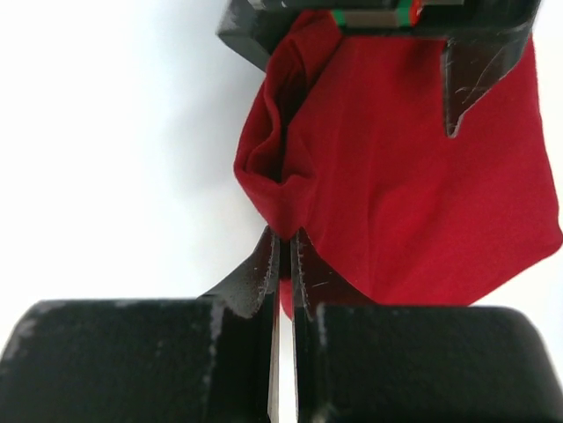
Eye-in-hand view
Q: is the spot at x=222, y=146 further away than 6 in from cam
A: yes
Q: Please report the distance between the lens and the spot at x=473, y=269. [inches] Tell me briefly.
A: Depth: 12 in.
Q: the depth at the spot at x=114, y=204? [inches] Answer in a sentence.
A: Its depth is about 8 in.
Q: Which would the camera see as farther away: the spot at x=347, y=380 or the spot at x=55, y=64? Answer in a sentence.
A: The spot at x=55, y=64 is deeper.
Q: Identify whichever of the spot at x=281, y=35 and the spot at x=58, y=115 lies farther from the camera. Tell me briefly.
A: Farther: the spot at x=58, y=115
